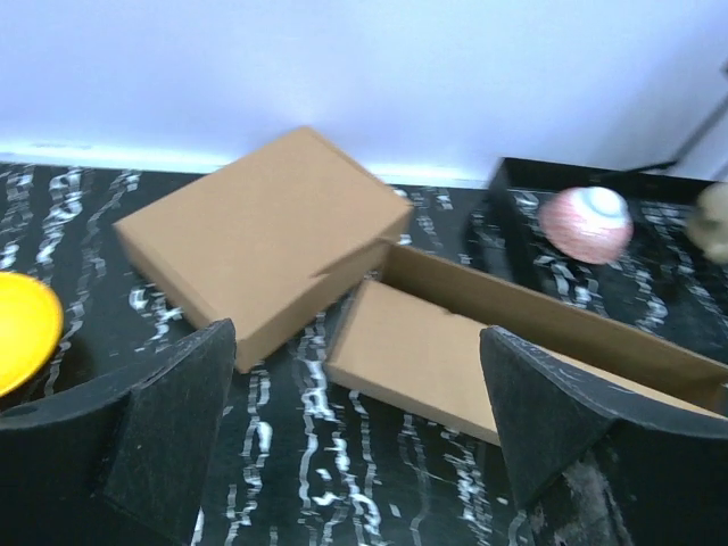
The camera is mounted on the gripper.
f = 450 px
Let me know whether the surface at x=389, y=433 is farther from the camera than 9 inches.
yes

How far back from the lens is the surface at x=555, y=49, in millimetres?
523

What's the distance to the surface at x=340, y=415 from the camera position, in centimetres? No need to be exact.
42

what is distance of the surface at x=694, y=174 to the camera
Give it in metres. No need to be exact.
0.74

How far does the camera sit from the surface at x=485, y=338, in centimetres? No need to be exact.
14

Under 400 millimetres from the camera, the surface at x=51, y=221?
no

